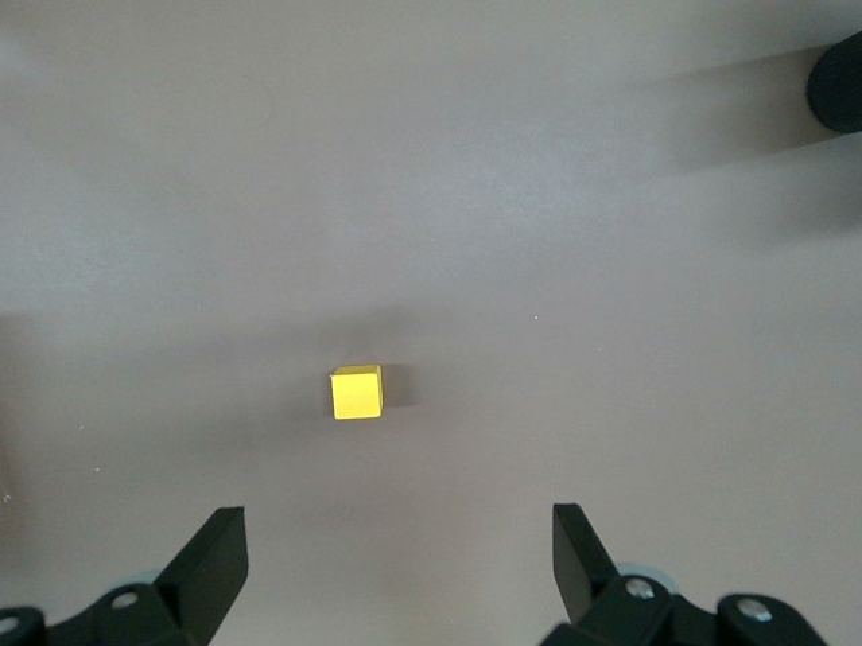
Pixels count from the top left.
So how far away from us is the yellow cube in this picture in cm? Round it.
56 cm
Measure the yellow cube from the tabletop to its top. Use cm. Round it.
5 cm
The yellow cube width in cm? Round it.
5 cm
